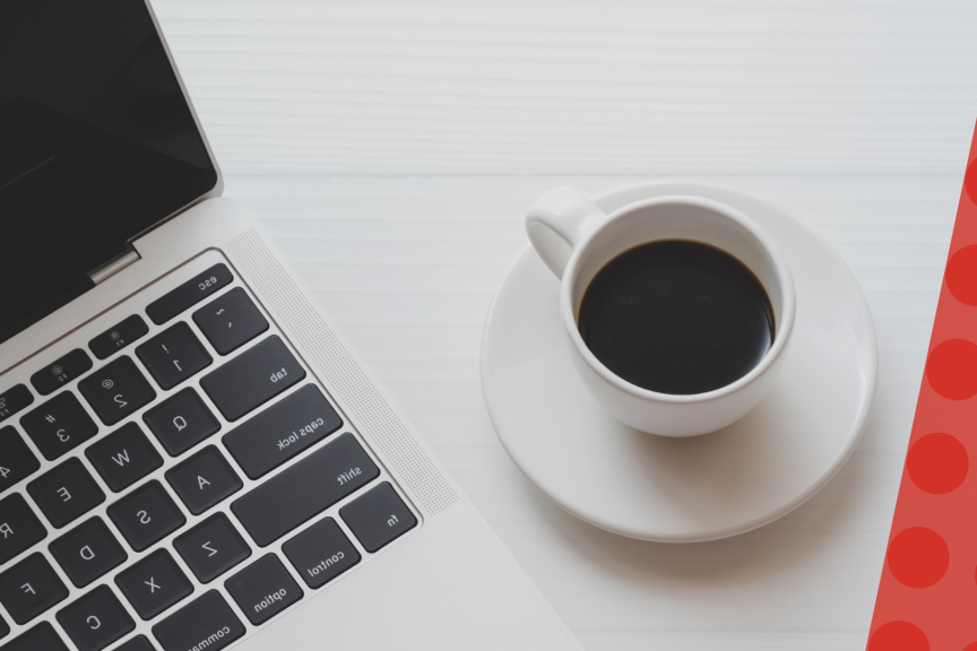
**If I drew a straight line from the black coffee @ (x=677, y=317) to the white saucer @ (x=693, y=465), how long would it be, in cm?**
4.2 cm or so.

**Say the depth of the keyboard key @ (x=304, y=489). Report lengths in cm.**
Close to 35.5 cm.

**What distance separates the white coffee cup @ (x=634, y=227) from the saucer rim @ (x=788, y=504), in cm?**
Just about 8.7 cm.

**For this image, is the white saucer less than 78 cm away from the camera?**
yes

